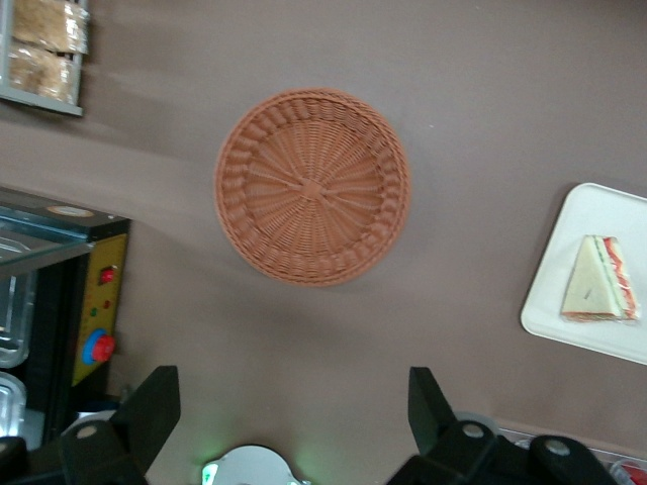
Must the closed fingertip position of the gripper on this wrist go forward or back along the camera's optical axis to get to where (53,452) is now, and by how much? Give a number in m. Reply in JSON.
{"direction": "back", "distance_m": 0.062}

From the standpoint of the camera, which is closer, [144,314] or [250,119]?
[250,119]

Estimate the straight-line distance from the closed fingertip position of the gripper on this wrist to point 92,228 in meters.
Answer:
0.490

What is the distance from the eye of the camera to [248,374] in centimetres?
69.8

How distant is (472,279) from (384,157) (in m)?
0.256

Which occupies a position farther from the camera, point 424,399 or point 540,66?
point 540,66

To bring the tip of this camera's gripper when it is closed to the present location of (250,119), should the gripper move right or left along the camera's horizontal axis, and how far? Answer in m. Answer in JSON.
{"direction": "left", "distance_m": 0.098}

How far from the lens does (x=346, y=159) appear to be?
613 mm

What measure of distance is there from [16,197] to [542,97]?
2.711ft

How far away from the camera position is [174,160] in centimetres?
63.2

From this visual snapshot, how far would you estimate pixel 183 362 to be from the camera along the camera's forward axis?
2.282ft

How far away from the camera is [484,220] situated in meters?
0.641

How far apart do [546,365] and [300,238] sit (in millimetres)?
483

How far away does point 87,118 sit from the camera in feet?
2.042

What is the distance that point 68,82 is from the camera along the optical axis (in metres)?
0.580

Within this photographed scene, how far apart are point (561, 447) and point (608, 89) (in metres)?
0.696

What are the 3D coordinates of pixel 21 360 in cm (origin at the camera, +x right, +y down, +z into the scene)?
(-44.3, 16.4, 56.7)

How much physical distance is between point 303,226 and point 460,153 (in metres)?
0.276

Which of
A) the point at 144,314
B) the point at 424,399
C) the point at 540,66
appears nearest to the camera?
the point at 424,399

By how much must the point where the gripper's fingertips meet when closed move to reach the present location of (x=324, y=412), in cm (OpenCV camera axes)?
(0.8, 24.7, 54.5)

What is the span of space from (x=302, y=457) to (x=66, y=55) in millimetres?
767

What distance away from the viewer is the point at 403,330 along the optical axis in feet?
2.223

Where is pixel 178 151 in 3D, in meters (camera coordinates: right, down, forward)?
(-0.238, -0.156, 0.629)

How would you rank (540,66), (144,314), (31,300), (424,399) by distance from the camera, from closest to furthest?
1. (424,399)
2. (31,300)
3. (540,66)
4. (144,314)

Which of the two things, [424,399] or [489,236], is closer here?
[424,399]

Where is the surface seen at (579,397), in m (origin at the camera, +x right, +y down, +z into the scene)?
(0.451, 0.267, 0.693)

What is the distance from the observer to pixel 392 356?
2.251 feet
